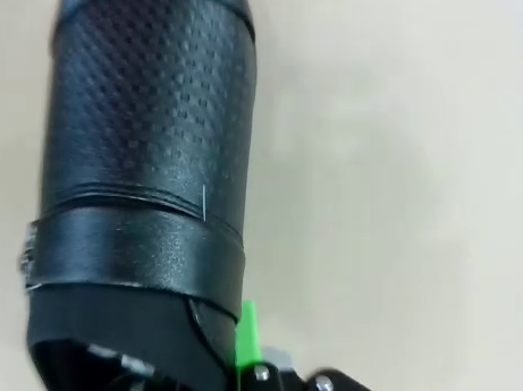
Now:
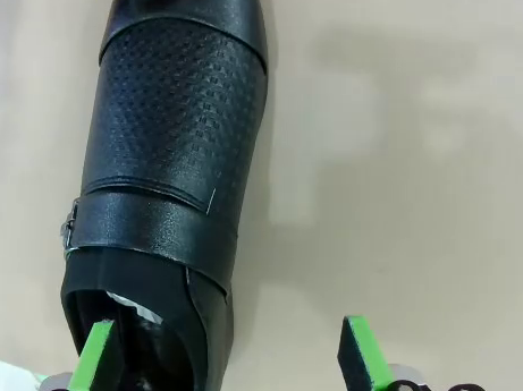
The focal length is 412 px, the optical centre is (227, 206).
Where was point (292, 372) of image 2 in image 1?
out of view
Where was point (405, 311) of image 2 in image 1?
out of view
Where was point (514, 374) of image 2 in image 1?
out of view
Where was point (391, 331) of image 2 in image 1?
out of view
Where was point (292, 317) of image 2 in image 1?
out of view
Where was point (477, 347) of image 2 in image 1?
out of view
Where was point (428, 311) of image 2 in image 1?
out of view
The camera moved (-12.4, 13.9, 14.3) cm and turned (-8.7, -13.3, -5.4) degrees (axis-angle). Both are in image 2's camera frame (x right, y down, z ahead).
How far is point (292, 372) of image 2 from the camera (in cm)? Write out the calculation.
Match in image 1: out of view, so can't triangulate
Depth by eye ≈ 25.4 cm
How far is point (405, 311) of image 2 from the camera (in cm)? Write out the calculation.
Match in image 1: out of view, so can't triangulate
Depth by eye ≈ 22.1 cm
